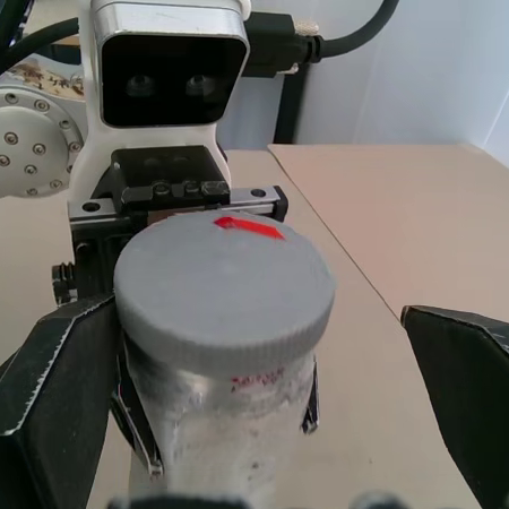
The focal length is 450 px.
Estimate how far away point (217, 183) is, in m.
0.150
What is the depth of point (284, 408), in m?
0.101
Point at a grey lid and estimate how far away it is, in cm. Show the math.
Location: (218, 302)
Edge pixels: (115, 294), (333, 294)
Apparent span = 333 − 115 = 218 px
Real span ≈ 4.7 cm
Depth = focal length × real span / apparent span = 450 × 4.7 / 218 = 9.7 cm
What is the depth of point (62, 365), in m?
0.067
